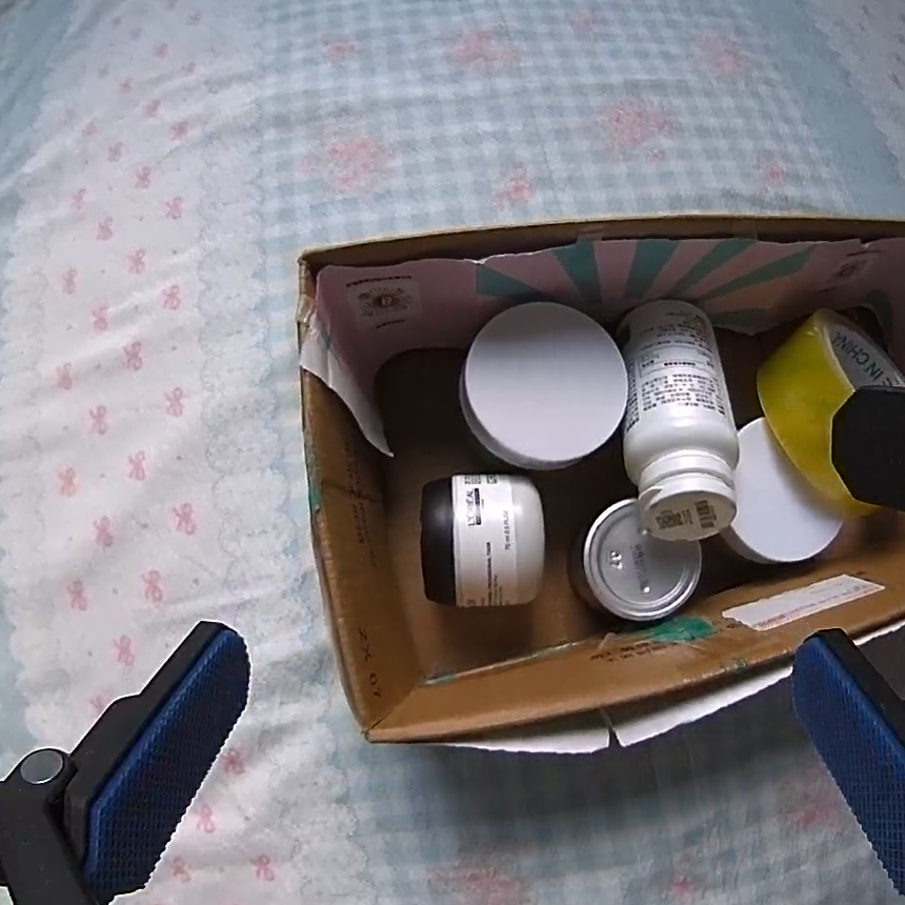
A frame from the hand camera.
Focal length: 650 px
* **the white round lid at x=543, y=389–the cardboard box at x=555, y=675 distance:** 11.3 cm
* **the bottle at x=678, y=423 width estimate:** 4.5 cm
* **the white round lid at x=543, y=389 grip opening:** 7.0 cm
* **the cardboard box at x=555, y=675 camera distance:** 23.1 cm
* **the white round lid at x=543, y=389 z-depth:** 26.4 cm
